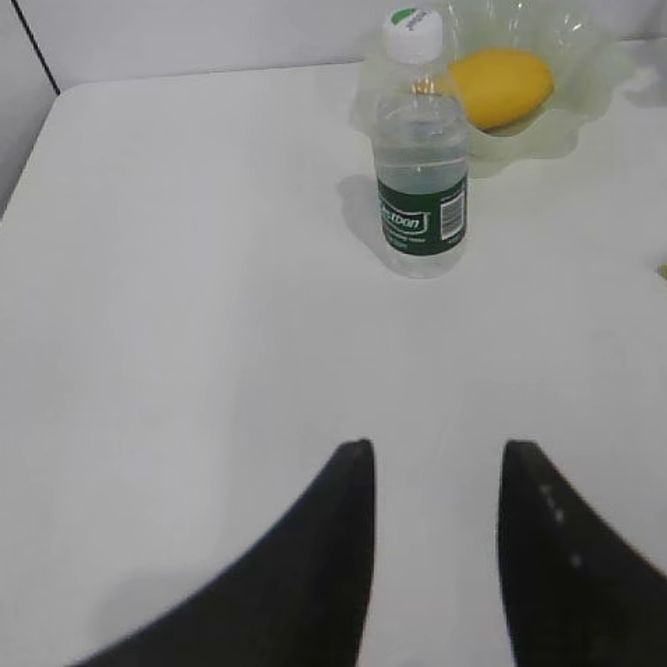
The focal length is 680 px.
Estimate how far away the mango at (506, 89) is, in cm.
54.2
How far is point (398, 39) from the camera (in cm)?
36.3
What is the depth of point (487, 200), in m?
0.519
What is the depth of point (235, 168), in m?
0.553
